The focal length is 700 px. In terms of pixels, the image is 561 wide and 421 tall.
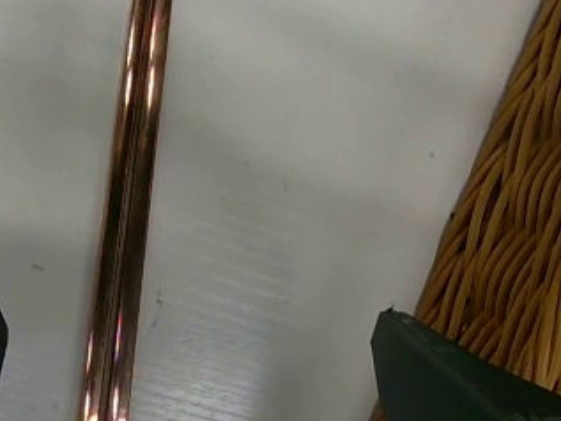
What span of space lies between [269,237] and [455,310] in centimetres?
6.0

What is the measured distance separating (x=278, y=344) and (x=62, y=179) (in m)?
0.082

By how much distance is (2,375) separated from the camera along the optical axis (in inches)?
7.18

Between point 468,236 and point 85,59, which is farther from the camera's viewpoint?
point 468,236

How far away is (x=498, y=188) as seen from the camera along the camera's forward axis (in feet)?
0.715

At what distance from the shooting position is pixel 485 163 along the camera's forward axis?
22.0cm

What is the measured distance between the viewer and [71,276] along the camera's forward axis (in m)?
0.184

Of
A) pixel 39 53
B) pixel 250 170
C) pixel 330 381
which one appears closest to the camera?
pixel 39 53

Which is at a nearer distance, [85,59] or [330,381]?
[85,59]

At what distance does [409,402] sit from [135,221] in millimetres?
92

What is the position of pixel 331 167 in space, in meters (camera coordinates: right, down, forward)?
(0.015, -0.012, 0.208)

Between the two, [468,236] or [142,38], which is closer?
[142,38]

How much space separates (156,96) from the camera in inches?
7.17

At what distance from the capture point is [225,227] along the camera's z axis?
19.9 cm

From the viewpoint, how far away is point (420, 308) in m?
0.227

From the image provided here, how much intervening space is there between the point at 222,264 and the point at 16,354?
0.063 meters

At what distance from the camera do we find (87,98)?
0.177 metres

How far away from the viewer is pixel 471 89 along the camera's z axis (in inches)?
8.69

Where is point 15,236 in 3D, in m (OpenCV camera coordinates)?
(-0.070, 0.007, 0.177)

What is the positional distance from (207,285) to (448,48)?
0.100 meters

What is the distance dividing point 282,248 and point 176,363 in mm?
46

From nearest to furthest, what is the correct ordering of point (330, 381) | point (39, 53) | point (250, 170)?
point (39, 53), point (250, 170), point (330, 381)

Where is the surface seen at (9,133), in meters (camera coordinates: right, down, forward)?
(-0.069, -0.020, 0.171)
